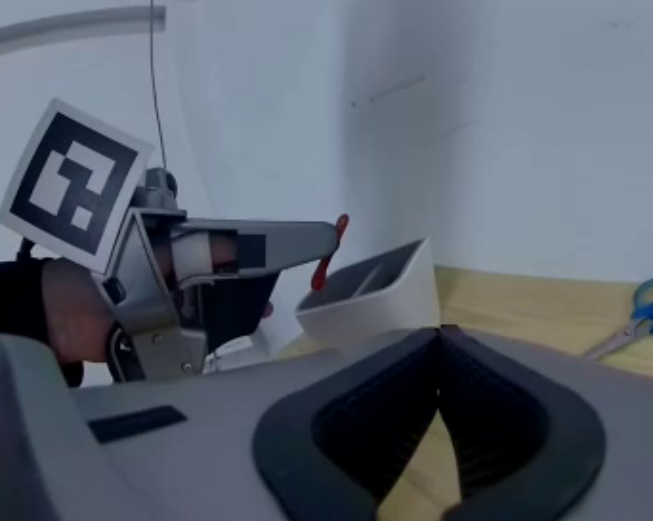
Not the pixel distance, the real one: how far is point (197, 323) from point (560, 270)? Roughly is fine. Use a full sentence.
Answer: As the crow flies, point (197, 323) to point (560, 270) is 33cm.
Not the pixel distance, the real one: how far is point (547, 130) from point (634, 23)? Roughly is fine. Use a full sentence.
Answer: As the crow flies, point (547, 130) to point (634, 23) is 12cm.
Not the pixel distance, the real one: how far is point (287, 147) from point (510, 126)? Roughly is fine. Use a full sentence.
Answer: As the crow flies, point (287, 147) to point (510, 126) is 43cm.
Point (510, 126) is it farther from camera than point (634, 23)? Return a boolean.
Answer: True
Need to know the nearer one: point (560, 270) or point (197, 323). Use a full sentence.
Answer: Weighing point (560, 270) against point (197, 323) for camera distance, the nearer is point (197, 323).
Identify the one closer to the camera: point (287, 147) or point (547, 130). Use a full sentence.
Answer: Between point (287, 147) and point (547, 130), the one more in the foreground is point (547, 130).
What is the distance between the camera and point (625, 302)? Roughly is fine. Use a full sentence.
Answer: In camera coordinates, point (625, 302) has a depth of 17cm.
